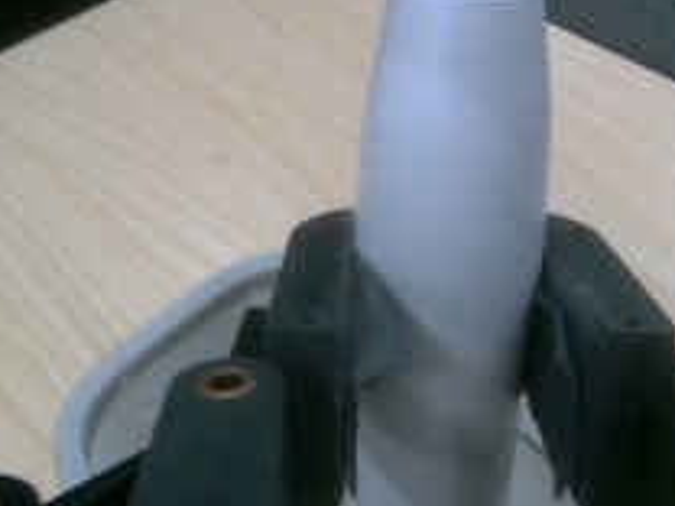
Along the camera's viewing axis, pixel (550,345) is 0.08 m out.
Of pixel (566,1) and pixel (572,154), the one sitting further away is pixel (566,1).
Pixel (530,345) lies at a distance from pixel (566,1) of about 1.76 m.
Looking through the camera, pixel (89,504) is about 0.07 m away.
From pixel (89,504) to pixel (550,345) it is 0.05 m.
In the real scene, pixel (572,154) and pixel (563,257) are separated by 0.27 m, point to point.
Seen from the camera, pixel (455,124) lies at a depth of 0.08 m.
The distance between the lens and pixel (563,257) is 0.09 m.
